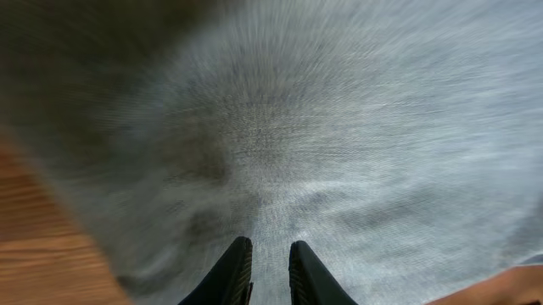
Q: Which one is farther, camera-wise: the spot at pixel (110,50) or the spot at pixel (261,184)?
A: The spot at pixel (261,184)
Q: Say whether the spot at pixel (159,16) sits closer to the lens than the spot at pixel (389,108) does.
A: Yes
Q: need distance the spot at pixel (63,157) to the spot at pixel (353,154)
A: 13.7 centimeters
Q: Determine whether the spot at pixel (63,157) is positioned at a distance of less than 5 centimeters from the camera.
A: No
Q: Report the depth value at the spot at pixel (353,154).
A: 14.7 centimeters
